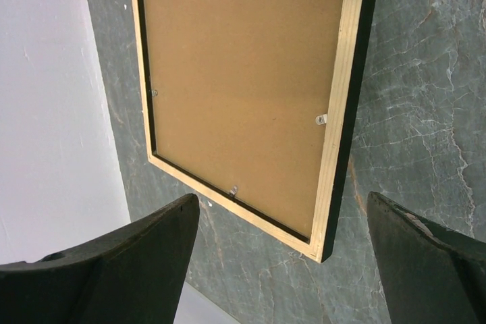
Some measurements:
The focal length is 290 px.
**The backing board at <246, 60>: still ahead of the fingertips after they advance 10 cm in the direction they face? Reply YES or NO.**
YES

**How deep is the small metal clip at <321, 118> relative to the fingertips, in the gripper's pointing direction? Reply in plain English.**
The fingertips would draw even with the small metal clip at <321, 118> after a forward move of 11 cm.

**Left or right of the claw is the small metal clip at <321, 118>? Reply in plain English.**
To center on the small metal clip at <321, 118>, the arm must translate right.

**I need to line up with the backing board. How far sideways? Reply in plain English.**
The left/right gap between the gripper fingers and the backing board measures 4 cm to the left.

